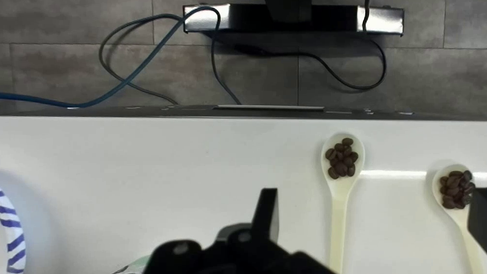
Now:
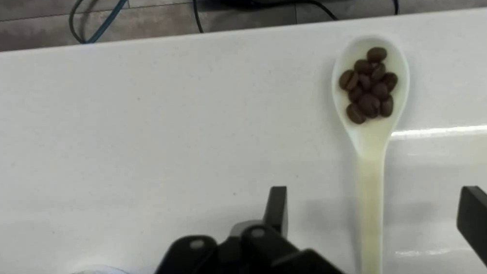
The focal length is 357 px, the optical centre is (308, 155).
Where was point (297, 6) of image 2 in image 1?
[300, 58]
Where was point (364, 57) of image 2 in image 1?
[340, 142]
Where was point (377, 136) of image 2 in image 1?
[345, 187]
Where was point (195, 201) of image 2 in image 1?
[231, 216]
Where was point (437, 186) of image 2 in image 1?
[378, 219]
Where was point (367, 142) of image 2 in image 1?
[338, 190]
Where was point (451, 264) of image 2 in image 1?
[384, 269]
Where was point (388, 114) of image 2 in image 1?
[351, 175]
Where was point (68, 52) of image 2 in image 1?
[169, 122]
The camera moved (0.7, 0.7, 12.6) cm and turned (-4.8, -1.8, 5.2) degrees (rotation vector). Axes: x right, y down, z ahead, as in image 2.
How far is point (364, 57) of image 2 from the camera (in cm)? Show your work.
Same point in image 1: (340, 142)
Lens distortion: small
Corrected for the turn = (340, 142) rotated by (4.8, 1.8, -5.2) degrees = (349, 108)
Parallax in y = 108 − 57 = 51 px
Pixels from centre = 108 − 155 = -47 px
Depth = (focal length × move down − pixels from centre × move ahead) / parallax = (357 × 0.7 − (-47) × 12.6) / 51 = (249.9 − (-592.2)) / 51 = 842.1 / 51 = 16.5 cm
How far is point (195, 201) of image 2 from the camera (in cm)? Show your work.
Same point in image 1: (231, 216)
Lens distortion: small
Corrected for the turn = (231, 216) rotated by (4.8, 1.8, -5.2) degrees = (248, 191)
Parallax in x = 248 − 195 = 53 px
Pixels from centre = 248 − 308 = -60 px
Depth = (focal length × move right − pixels from centre × move ahead) / parallax = (357 × 0.7 − (-60) × 12.6) / 53 = (249.9 − (-756)) / 53 = 1005.9 / 53 = 19.0 cm
